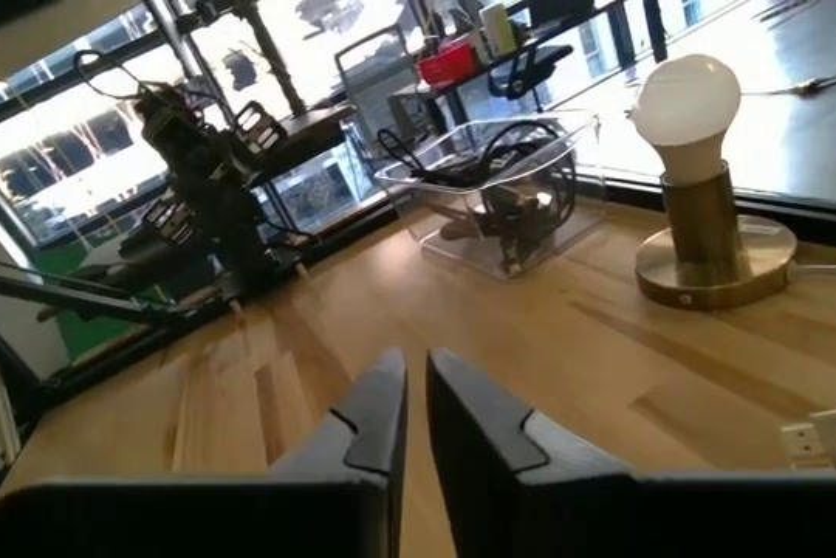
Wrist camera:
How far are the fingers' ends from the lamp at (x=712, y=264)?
31.8 centimetres

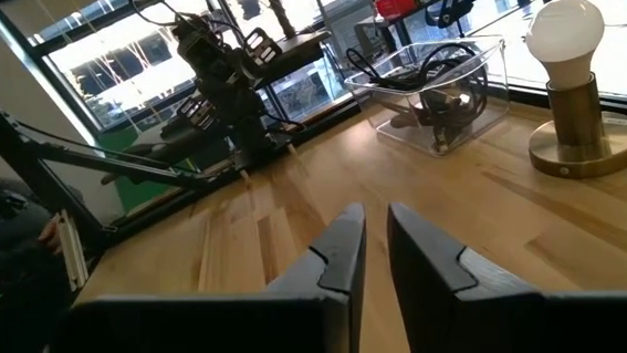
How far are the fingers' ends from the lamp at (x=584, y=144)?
31.7 centimetres

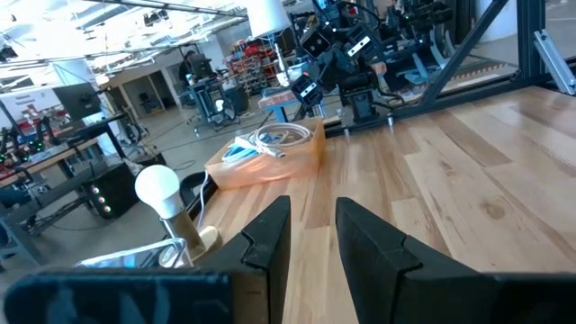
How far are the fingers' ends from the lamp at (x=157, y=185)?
35.7 centimetres

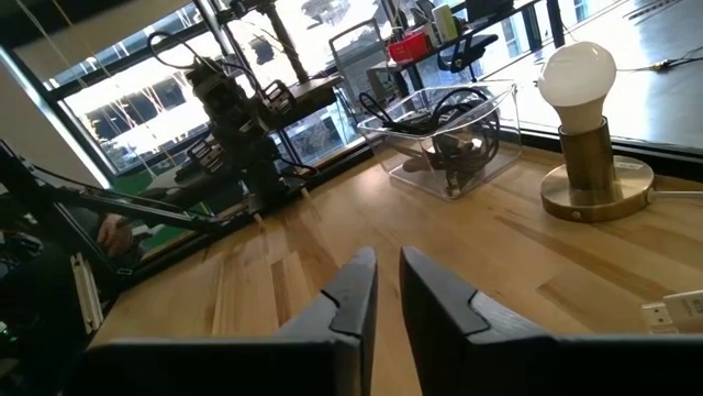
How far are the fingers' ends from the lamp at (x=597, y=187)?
31.7 centimetres

